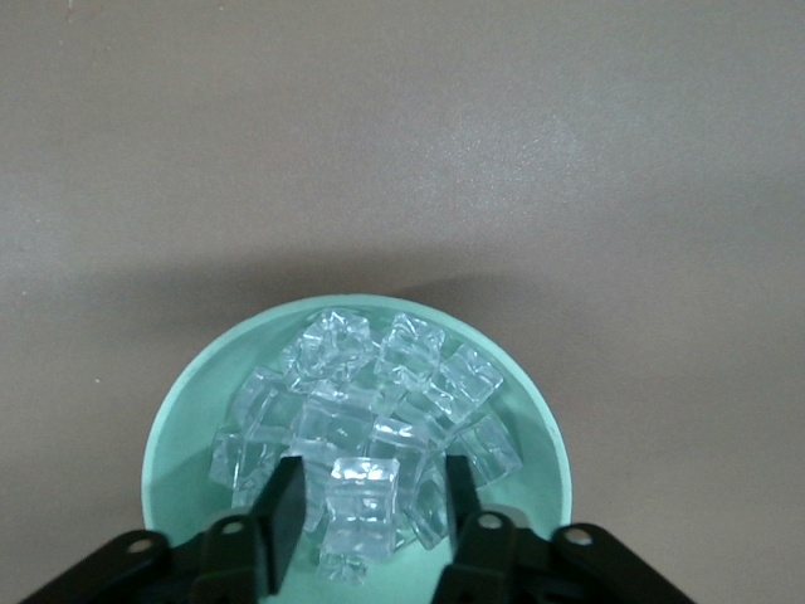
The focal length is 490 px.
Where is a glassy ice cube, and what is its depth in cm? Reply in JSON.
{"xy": [411, 342], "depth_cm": 18.4}
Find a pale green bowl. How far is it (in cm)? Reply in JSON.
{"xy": [180, 500], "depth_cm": 16.8}
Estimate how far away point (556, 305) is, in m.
0.20
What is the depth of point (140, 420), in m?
0.21
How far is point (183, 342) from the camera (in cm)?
20.2
